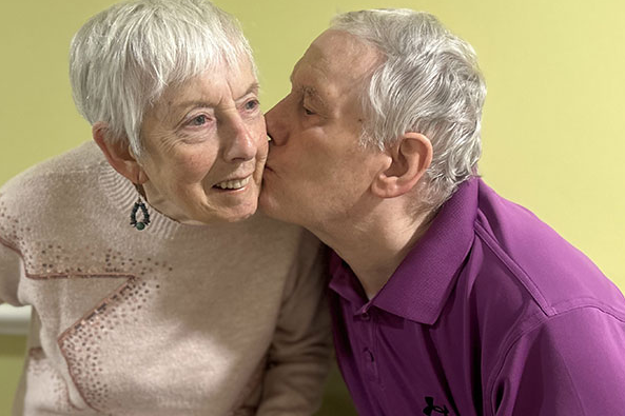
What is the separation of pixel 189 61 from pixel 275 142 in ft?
0.74

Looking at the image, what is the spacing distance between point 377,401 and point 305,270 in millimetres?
249

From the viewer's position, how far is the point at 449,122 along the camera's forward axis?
119cm

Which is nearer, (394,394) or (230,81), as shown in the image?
(230,81)

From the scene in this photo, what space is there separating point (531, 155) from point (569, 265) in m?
0.35

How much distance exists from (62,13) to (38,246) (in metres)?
0.41

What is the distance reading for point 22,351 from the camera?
1683 millimetres

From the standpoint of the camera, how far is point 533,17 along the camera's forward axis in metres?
1.42

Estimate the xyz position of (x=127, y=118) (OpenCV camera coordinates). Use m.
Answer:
(-0.24, -0.12, 1.08)

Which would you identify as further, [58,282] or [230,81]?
[58,282]

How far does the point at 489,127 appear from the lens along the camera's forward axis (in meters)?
1.49

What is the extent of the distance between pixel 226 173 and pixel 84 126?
488 mm

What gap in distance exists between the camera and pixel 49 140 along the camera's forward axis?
4.97 ft

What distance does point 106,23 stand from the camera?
1.06m

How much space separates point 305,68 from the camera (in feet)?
3.97

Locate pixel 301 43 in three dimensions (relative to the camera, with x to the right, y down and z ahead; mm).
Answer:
(-18, -287, 1458)

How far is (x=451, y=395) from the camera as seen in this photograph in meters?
1.27

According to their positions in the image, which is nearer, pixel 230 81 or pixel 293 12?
pixel 230 81

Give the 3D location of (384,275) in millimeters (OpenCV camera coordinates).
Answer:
(113, 106, 1323)

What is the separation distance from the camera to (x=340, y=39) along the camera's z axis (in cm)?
119

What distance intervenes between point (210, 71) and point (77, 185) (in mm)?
360
